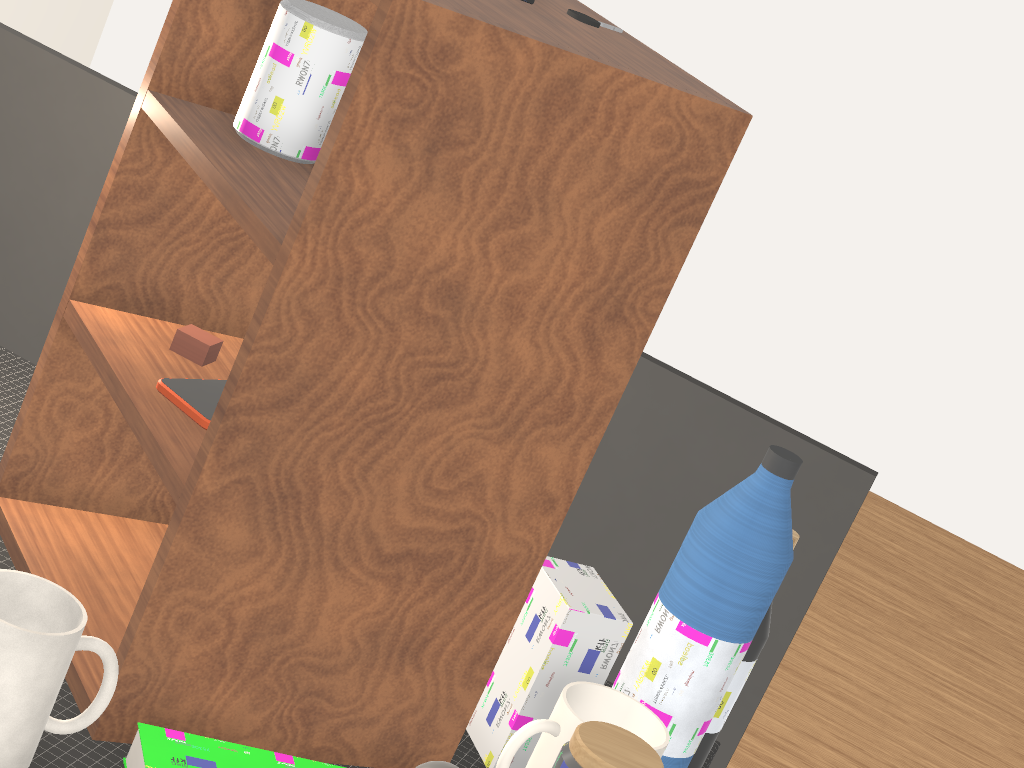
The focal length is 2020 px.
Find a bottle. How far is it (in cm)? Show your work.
Pixel: (713, 604)
Opposite edges: (665, 578), (759, 625)
Apparent size = √((759 − 665)² + (625 − 578)²) = 105 px
Real size ≈ 8.7 cm
Distance from the camera = focal length × real size / apparent size = 2020 × 8.7 / 105 = 167.4 cm
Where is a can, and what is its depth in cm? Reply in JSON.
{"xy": [299, 80], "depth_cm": 152.8}
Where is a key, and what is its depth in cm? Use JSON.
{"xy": [590, 20], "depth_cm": 153.1}
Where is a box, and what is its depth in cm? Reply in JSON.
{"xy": [548, 655], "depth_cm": 159.3}
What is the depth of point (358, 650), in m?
1.499
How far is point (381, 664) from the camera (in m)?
1.515
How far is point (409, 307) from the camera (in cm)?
138.1
